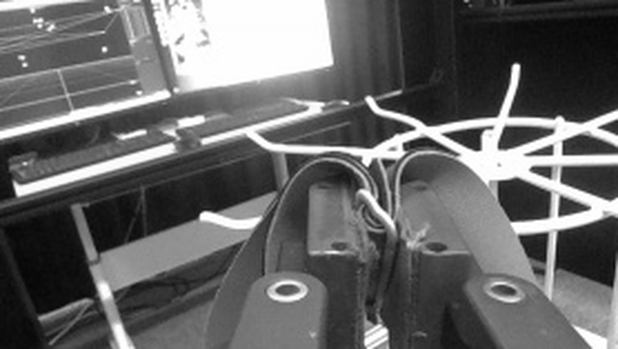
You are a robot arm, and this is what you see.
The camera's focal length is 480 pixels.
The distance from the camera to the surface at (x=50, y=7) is 1.40 meters.
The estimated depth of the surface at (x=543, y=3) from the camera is 1.30 meters.
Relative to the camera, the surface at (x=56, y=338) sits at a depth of 1.87 meters.
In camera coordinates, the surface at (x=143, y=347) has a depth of 1.75 meters.
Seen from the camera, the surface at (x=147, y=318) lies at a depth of 1.93 meters.
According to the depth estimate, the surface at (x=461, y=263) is 0.08 meters from the camera.
